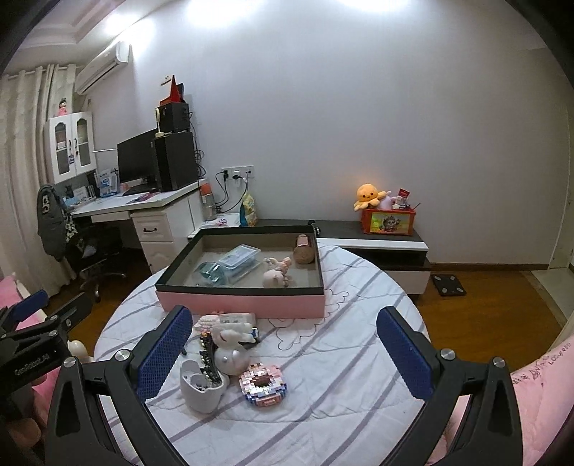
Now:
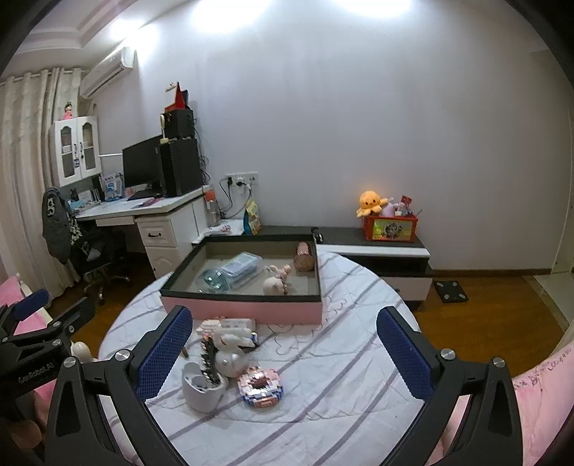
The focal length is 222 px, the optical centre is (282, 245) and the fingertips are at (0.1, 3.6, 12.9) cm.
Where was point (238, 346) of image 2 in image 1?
[239, 342]
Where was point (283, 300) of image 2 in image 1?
[284, 294]
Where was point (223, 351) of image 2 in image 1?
[223, 348]
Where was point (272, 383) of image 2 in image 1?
[275, 380]
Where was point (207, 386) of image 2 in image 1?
[207, 385]
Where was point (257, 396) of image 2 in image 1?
[259, 395]
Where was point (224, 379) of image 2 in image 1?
[225, 377]
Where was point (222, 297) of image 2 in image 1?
[220, 291]
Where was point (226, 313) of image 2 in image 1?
[225, 307]
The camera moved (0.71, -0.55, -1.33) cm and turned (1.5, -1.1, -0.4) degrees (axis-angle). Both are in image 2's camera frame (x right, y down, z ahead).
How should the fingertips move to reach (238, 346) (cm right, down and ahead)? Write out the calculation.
In image 1: (239, 342)
Lens distortion: small
With the camera's turn undone = (239, 342) rotated by (-1.5, 1.1, 0.4) degrees = (242, 348)
Parallax in x = 242 − 238 = 4 px, too small to triangulate
Depth by eye ≈ 25.6 cm
Right of the camera ≈ -5.6 cm
Down from the camera ≈ 12.8 cm
From the fingertips = (right, down, depth) − fingertips = (-5.6, 12.8, 25.6) − (0.1, 3.6, 12.9) = (-5.7, 9.2, 12.7) cm
Between the fingers? no
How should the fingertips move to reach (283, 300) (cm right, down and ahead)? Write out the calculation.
In image 1: (284, 294)
Lens distortion: small
With the camera's turn undone = (284, 294) rotated by (-1.5, 1.1, 0.4) degrees = (288, 300)
Parallax in x = 288 − 283 = 5 px, too small to triangulate
Depth by eye ≈ 32.3 cm
Right of the camera ≈ 0.1 cm
Down from the camera ≈ 8.2 cm
From the fingertips = (right, down, depth) − fingertips = (0.1, 8.2, 32.3) − (0.1, 3.6, 12.9) = (0.0, 4.6, 19.4) cm
Between the fingers? no
